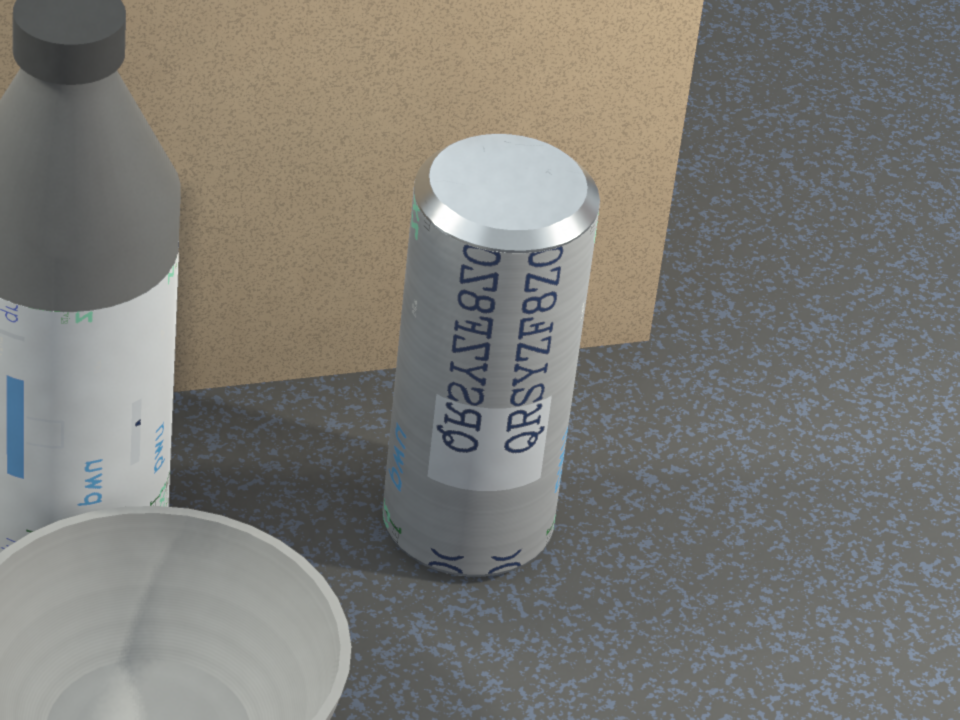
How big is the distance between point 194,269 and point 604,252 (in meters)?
0.14

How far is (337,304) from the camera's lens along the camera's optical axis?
3.455ft

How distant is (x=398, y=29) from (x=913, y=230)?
0.825 ft

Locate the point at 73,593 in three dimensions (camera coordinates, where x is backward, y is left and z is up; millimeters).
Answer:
(-955, 117, -67)

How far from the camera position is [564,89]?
102.1cm

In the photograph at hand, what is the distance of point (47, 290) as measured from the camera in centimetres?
90.0

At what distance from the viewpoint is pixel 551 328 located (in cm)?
94.4

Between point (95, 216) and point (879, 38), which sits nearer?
point (95, 216)

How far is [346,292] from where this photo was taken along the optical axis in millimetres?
1051

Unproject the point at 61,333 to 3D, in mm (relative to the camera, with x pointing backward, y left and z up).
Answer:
(-910, 115, 7)

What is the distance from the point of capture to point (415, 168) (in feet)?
3.36

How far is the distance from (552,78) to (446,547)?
5.84 inches

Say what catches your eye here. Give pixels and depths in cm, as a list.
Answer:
- can (487,352): 94.3 cm

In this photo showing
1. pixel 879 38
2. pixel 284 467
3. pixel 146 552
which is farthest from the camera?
pixel 879 38

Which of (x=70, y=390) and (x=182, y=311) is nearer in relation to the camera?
(x=70, y=390)

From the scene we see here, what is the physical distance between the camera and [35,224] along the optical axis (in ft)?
2.92

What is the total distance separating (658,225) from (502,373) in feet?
0.45

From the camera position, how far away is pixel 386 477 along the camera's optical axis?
1.01 meters
